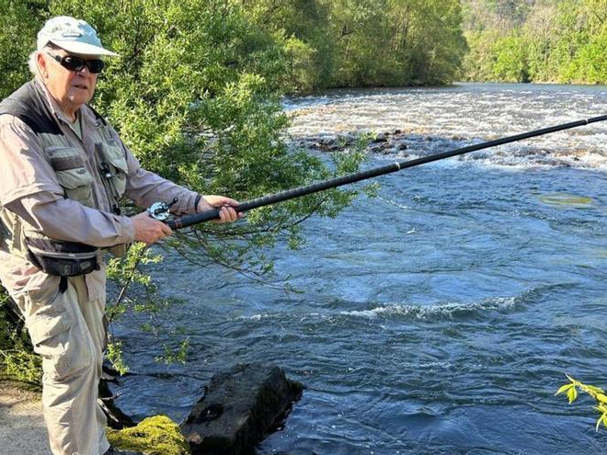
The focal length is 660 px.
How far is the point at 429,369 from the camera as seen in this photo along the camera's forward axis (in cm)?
674

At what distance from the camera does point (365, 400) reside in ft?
20.2

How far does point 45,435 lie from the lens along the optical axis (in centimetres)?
421

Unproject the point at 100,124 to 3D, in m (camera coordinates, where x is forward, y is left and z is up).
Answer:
(3.22, 1.00, 0.51)

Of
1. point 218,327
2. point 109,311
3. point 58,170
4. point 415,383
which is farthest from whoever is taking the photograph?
point 218,327

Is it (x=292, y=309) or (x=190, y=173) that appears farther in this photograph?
(x=292, y=309)

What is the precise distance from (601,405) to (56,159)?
99.5 inches

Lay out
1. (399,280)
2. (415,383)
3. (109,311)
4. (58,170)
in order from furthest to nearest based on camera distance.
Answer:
1. (399,280)
2. (415,383)
3. (109,311)
4. (58,170)

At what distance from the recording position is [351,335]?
7.51 meters

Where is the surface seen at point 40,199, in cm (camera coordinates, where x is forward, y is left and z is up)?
(270, 108, 11)

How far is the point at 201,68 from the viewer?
5.90 meters

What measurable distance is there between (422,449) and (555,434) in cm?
120

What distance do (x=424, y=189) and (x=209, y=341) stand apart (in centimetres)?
916

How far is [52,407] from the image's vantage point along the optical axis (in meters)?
3.11

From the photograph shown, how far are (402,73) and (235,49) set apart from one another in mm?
49177

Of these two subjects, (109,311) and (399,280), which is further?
(399,280)

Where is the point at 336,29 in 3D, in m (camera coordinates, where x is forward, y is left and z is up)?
(51.36, -2.56, 15.50)

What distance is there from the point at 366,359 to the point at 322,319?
3.78 feet

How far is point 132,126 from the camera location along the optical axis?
15.9 feet

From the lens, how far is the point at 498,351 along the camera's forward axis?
7.14m

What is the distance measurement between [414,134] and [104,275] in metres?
19.9

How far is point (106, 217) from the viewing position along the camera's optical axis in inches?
112

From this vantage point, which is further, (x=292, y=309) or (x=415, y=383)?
(x=292, y=309)
